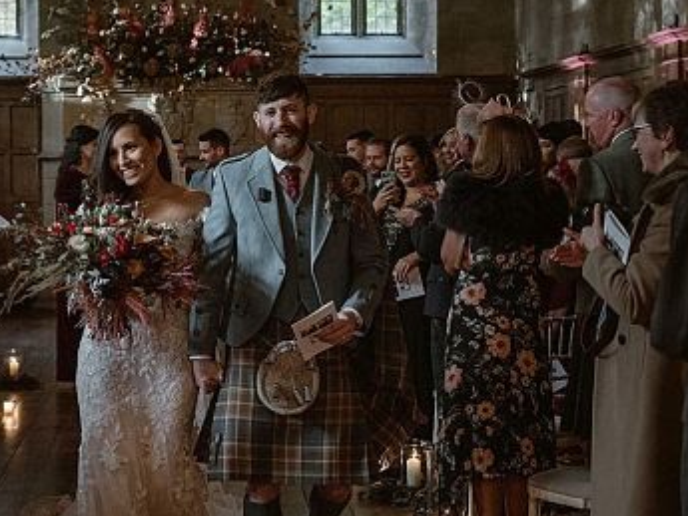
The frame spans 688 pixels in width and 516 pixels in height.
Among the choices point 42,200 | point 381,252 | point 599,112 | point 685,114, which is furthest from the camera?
point 42,200

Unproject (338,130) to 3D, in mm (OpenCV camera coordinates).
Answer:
(-64, -1359, 14791)

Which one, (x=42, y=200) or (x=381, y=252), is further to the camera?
(x=42, y=200)

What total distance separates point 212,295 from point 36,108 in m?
10.8

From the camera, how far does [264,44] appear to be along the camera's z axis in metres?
8.86

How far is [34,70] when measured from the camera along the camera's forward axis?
1298 cm

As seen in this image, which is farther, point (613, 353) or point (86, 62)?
point (86, 62)

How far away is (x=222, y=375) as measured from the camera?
13.5 ft

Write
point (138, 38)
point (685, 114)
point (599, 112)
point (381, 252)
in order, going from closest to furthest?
point (685, 114) < point (381, 252) < point (599, 112) < point (138, 38)

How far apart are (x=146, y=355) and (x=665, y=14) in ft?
21.9

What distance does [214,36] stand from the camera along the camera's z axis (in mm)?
8680

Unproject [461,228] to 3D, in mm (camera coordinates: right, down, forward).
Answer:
(376, -97, 4497)

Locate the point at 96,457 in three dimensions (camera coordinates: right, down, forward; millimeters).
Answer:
(-749, 604, 4198)

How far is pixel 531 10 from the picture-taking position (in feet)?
46.0

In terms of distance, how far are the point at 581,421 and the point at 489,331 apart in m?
1.67

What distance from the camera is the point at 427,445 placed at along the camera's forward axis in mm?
6254

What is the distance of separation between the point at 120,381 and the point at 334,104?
10.7 meters

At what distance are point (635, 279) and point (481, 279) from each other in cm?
131

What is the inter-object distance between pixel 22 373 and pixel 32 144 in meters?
5.56

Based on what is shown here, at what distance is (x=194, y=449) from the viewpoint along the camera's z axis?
445 cm

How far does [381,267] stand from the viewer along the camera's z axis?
4.17 metres

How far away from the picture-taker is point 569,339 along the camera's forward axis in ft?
19.5

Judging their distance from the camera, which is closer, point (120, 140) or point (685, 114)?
point (685, 114)
